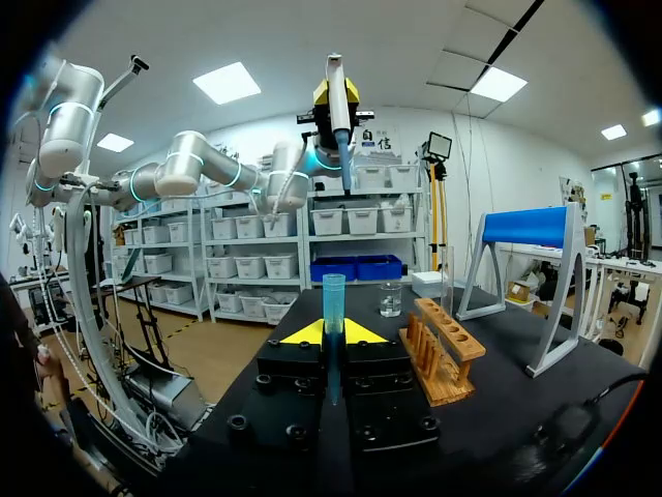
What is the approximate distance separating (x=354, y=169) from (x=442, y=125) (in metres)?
1.553

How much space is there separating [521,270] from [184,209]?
4700 millimetres

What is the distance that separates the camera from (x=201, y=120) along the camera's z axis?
230.0cm

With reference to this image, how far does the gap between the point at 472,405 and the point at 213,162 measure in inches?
32.98

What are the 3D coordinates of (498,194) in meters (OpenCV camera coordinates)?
(2.281, -0.676, 2.390)

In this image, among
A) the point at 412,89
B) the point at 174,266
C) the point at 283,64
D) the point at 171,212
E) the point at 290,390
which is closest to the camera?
the point at 290,390

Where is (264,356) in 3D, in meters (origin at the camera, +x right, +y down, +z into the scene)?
(-0.029, 0.047, 0.077)

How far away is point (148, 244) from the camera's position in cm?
221.4

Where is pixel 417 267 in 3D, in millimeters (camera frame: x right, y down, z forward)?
(888, 275, 2250)

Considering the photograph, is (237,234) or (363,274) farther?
(237,234)

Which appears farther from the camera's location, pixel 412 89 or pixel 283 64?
pixel 412 89

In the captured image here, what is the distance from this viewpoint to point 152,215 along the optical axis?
2.273 meters

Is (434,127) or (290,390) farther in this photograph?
(434,127)

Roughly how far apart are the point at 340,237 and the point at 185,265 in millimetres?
2392

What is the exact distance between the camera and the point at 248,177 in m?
0.748

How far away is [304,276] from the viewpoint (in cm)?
205.7

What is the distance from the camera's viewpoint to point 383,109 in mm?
2450

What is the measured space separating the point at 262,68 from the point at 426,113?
214.2cm

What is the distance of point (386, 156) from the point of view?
8.119 ft

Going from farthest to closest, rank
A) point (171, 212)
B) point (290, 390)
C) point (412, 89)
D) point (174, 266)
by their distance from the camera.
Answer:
point (174, 266) > point (171, 212) > point (412, 89) > point (290, 390)

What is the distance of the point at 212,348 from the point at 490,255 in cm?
344.2

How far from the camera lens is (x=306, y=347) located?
86 mm

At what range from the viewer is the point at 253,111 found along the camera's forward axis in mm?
2385
